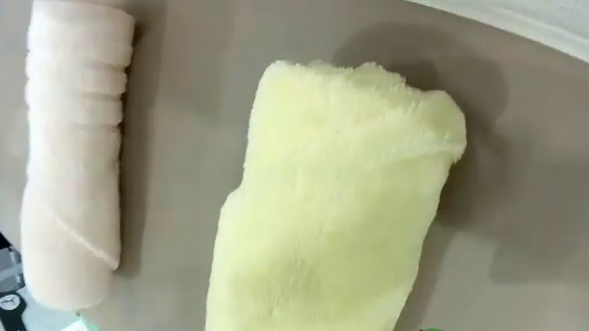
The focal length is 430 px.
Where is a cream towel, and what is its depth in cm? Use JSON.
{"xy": [327, 216], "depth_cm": 13.4}
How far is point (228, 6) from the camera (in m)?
0.211
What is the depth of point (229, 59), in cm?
21.9
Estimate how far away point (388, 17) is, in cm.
17.3
